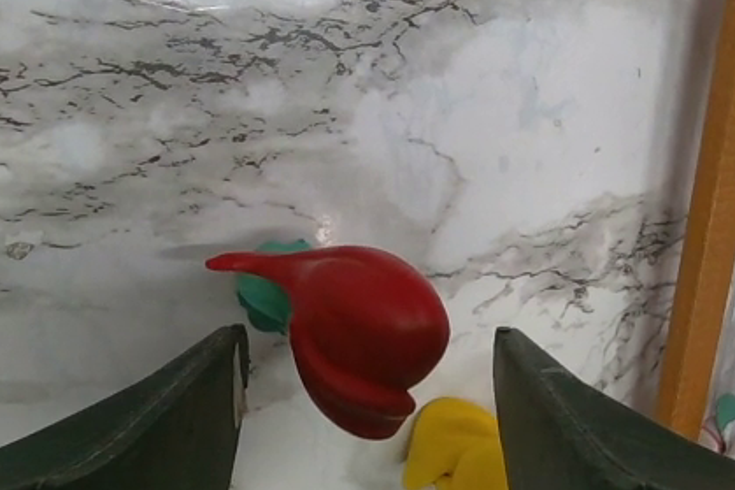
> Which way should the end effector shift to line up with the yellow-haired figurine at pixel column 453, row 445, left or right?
right
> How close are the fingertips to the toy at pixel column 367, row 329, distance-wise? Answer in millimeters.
16
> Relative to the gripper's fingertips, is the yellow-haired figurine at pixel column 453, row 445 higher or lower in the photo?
lower
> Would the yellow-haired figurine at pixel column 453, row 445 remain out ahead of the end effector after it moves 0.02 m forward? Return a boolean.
false
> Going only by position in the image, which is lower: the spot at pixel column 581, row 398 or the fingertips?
the spot at pixel column 581, row 398
